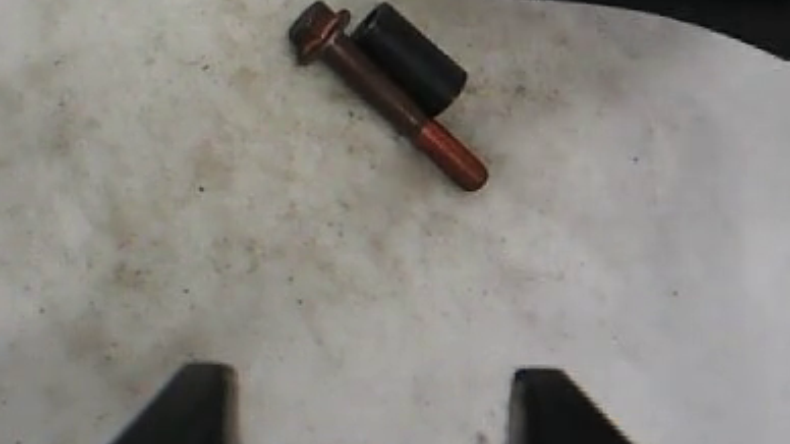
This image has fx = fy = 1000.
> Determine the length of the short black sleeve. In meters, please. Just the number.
0.035
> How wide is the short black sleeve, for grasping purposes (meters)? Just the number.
0.016
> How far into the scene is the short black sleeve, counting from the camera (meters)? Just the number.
0.287
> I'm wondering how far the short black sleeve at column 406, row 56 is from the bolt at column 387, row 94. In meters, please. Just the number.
0.012
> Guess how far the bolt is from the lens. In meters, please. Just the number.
0.286
